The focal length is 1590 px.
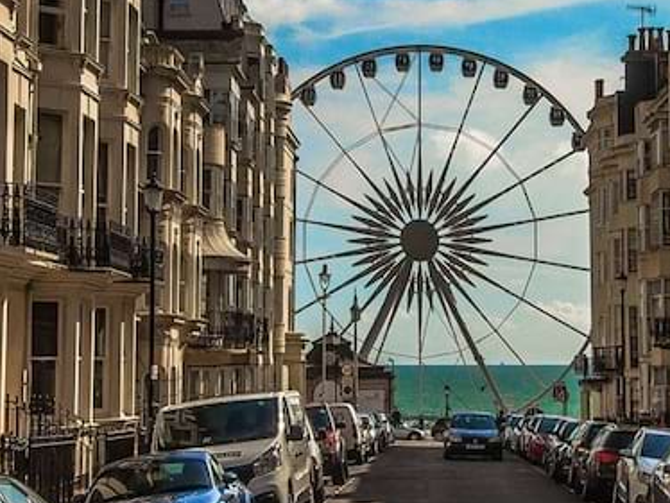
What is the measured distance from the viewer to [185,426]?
2461 centimetres

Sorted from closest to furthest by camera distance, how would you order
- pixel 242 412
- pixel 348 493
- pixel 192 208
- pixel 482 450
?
pixel 242 412 → pixel 348 493 → pixel 192 208 → pixel 482 450

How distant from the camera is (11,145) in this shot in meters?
25.5

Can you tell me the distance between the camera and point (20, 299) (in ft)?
92.9

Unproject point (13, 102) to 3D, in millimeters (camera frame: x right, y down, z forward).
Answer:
(-5154, -2389, 25778)

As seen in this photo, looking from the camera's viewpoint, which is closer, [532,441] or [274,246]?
[532,441]

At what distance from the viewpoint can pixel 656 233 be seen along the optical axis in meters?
60.3

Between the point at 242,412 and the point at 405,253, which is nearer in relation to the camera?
the point at 242,412

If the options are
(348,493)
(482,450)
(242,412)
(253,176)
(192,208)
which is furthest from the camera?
(253,176)

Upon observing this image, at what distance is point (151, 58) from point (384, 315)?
24.9 meters

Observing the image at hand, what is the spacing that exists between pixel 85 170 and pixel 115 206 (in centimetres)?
334

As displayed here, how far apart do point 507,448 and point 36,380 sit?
130 ft

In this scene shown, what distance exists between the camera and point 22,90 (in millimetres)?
26559

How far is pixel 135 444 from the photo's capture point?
103 ft

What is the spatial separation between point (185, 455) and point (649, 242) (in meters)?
44.1

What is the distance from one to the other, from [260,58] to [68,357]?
3869cm

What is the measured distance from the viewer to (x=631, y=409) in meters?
65.1

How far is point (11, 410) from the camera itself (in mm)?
27936

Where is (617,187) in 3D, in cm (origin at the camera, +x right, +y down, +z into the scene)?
(1306, -299, 7283)

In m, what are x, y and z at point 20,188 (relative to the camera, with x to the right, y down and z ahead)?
(-4.89, -0.98, 25.03)

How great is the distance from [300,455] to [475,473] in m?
19.1

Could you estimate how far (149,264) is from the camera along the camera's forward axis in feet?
108
